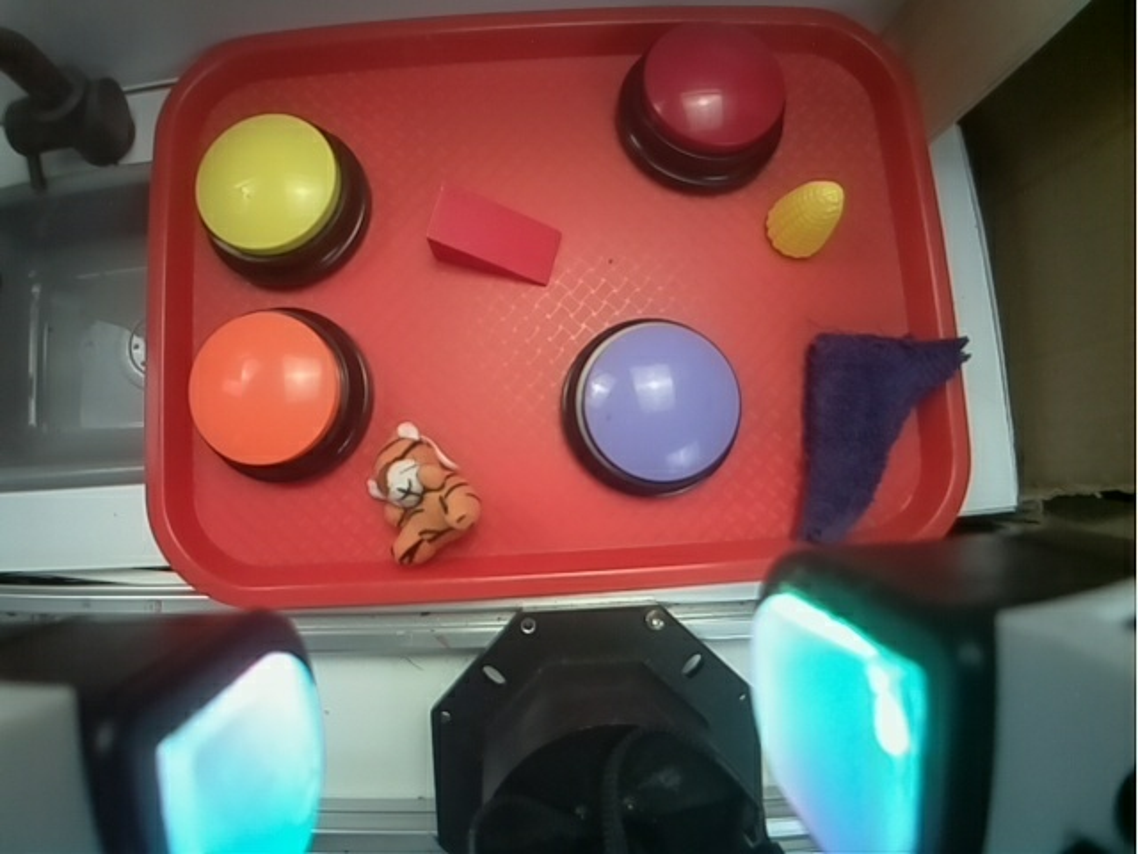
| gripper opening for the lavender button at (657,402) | 7.6 centimeters |
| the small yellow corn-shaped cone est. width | 4.2 centimeters |
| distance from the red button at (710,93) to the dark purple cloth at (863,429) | 17.9 centimeters |
